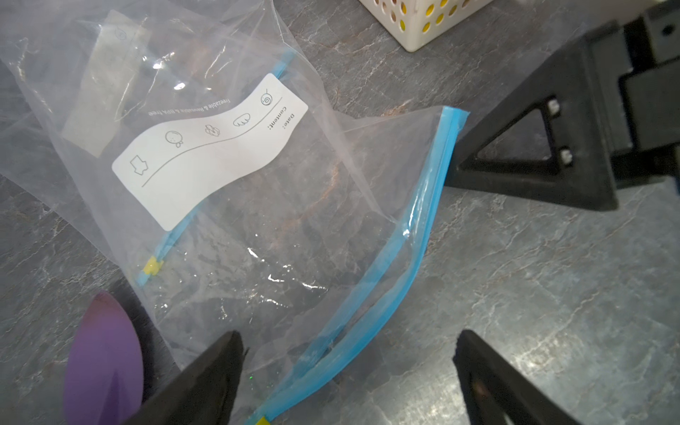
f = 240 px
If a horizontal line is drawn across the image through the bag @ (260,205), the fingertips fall below it.
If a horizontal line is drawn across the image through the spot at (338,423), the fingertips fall above it.
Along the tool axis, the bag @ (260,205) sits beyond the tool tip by 12 cm.
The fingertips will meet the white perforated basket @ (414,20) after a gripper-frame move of 6 cm to the right, 13 cm up and 19 cm forward.
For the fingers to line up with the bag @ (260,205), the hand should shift 7 cm to the left.
